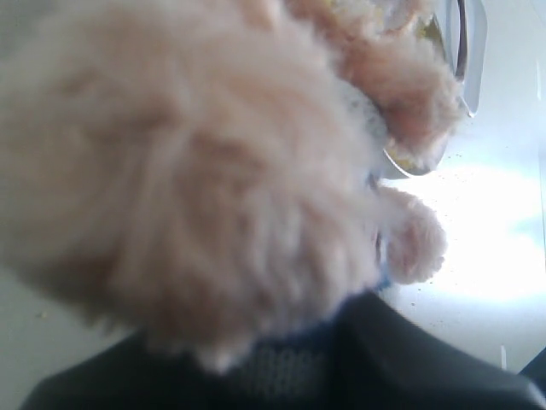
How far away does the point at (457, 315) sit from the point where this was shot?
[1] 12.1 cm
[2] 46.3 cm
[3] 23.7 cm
2
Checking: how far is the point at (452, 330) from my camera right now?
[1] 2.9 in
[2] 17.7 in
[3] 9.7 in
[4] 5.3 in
2
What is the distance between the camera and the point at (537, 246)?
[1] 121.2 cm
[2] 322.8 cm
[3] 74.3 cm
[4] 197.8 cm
3
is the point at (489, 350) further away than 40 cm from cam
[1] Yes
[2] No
1
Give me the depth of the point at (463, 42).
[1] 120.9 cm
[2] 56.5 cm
2
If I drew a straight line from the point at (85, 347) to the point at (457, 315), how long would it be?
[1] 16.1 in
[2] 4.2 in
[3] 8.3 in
1
